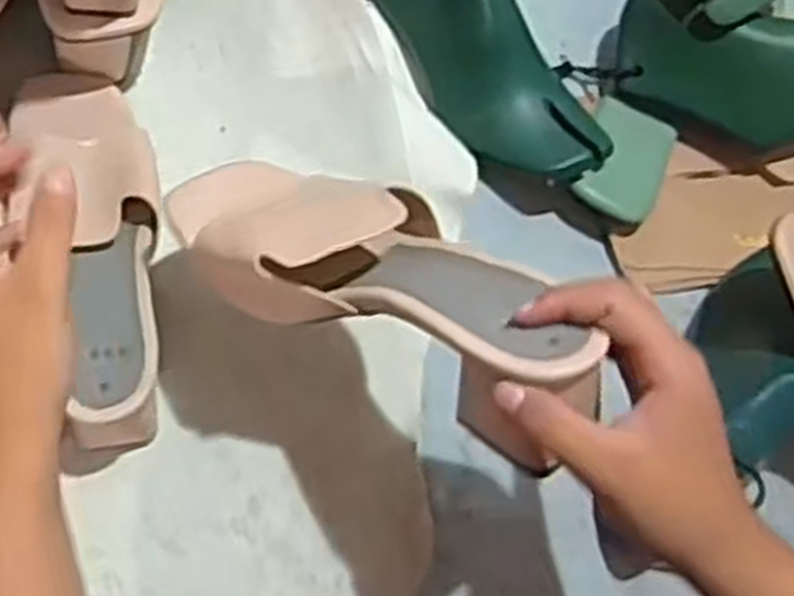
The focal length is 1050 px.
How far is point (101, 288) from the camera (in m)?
0.593
